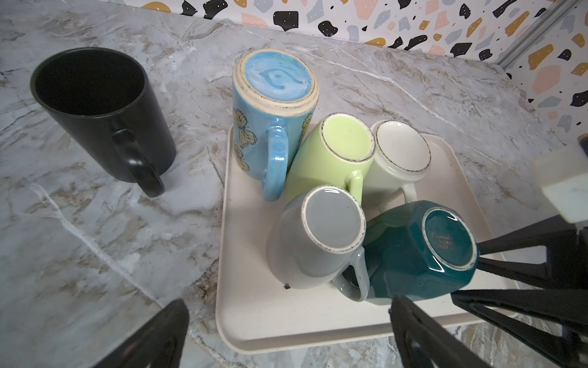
<question>Do you disagree or agree: the gripper isn't to the right of the teal mug at <421, 256> in the wrist camera image.</question>
<answer>agree</answer>
<question>Is the white mug at <401, 164> in the direction the gripper goes when it moves left in the camera image?</question>
<answer>no</answer>
<question>In top-left-origin pixel coordinates, would checking whether the y of the green mug at <333, 159> is below the y of the black mug at <90, 86> numerically return true?</question>
<answer>no</answer>
<question>Which half of the frame is the worse place to drop a tool that must not touch the white mug at <401, 164>, left or right?</question>
<answer>right</answer>
<question>The teal mug at <421, 256> sits toward which compass direction, east or west, if this photo was taken with the camera level and looking north?</question>
<answer>east</answer>
